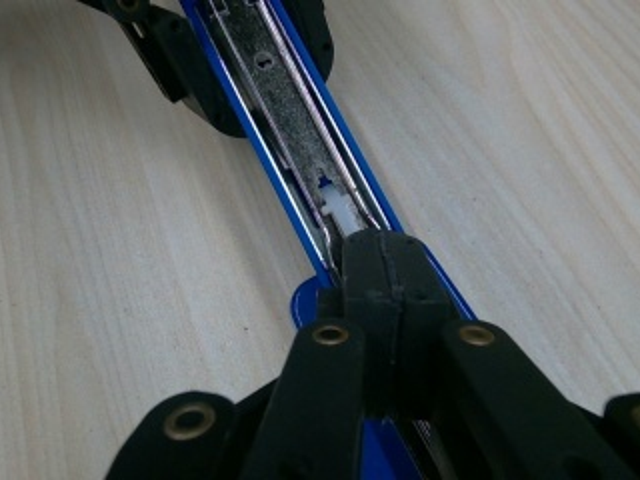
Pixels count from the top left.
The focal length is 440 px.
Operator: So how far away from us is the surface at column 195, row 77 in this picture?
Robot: 123 millimetres
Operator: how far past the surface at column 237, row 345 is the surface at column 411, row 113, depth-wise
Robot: 25 millimetres
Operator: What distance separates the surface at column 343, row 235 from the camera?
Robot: 99 millimetres
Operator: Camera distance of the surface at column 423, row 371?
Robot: 78 millimetres
